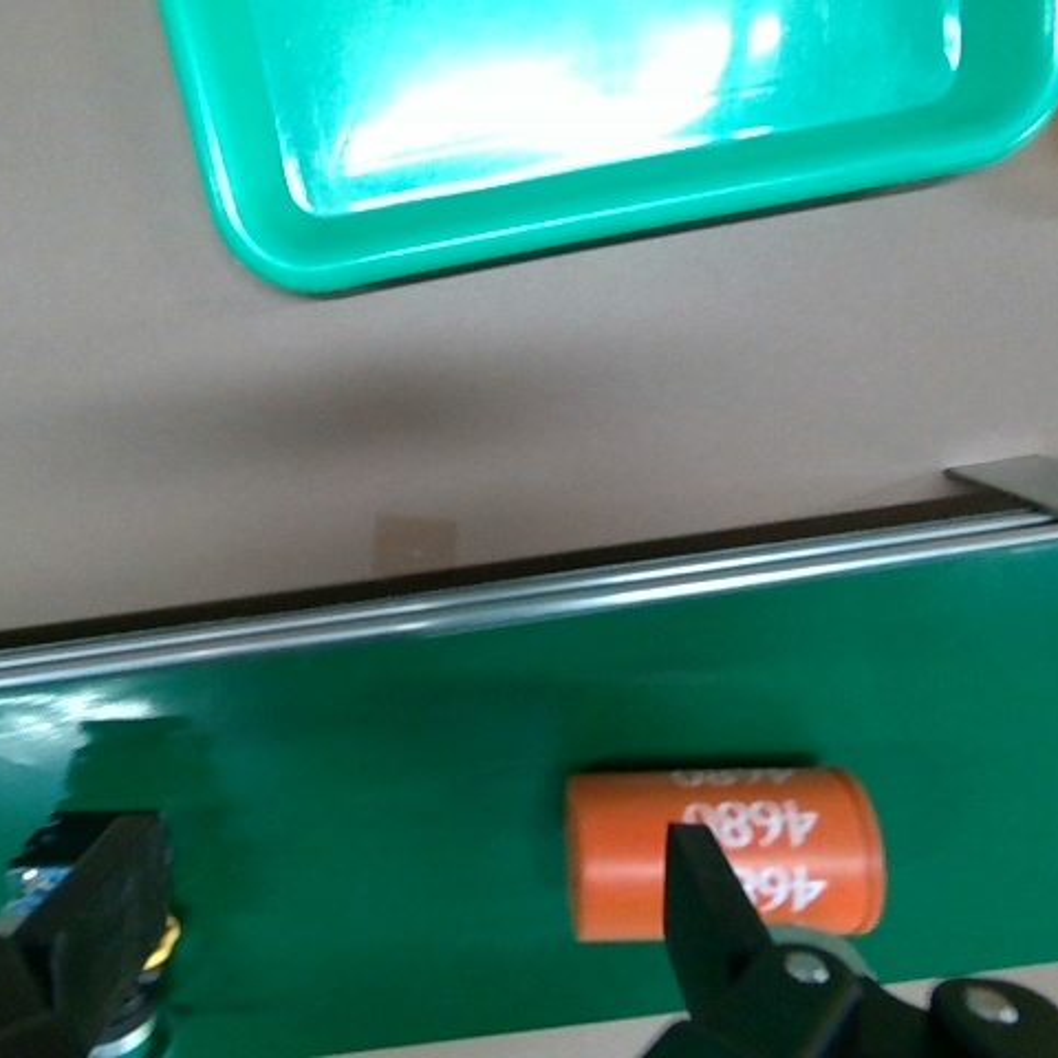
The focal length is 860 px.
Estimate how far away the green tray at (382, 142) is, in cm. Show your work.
Actual span ≈ 23.8 cm
Opposite edges: (197, 145), (1017, 145)
Apparent span = 1017 − 197 = 820 px
Distance = focal length × actual span ÷ apparent span = 860 × 23.8 ÷ 820 = 25.0 cm
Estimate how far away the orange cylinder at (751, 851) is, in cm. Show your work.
Actual span ≈ 8.3 cm
Opposite edges: (570, 857), (883, 848)
Apparent span = √((883 − 570)² + (857 − 848)²) = 313 px
Distance = focal length × actual span ÷ apparent span = 860 × 8.3 ÷ 313 = 22.8 cm
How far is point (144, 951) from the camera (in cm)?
14.0
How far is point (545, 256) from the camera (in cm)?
27.8
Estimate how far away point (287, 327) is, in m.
0.284
